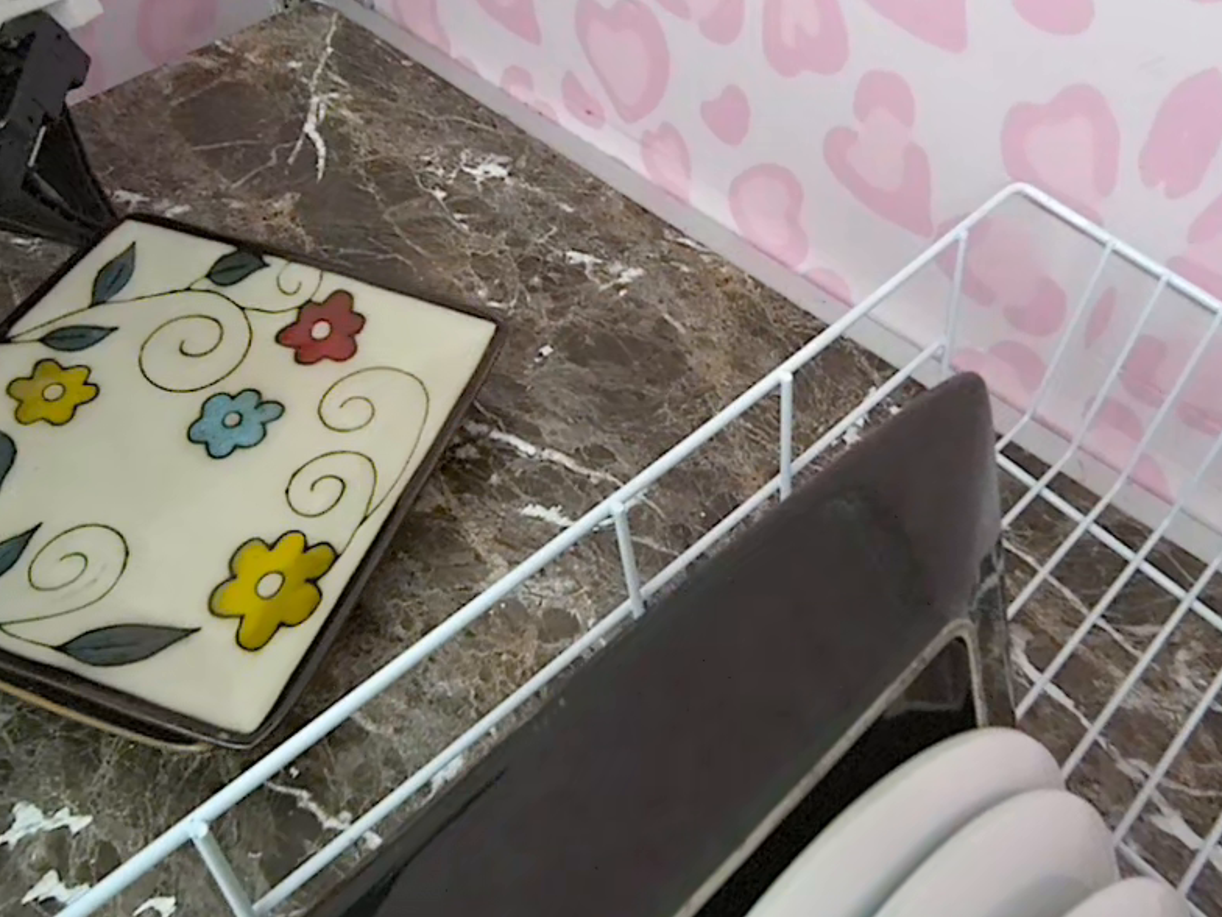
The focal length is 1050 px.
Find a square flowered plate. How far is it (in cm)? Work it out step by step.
Position in the image: (122, 516)
Edges: (2, 684), (256, 246)
Apparent span = sqrt((256 - 2)**2 + (684 - 246)**2) = 506 px
Actual span ~ 21.5 cm
Depth = focal length * actual span / apparent span = 1050 * 21.5 / 506 = 44.6 cm
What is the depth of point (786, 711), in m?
0.200
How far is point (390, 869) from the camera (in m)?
0.159
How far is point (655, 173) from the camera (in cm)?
65.0
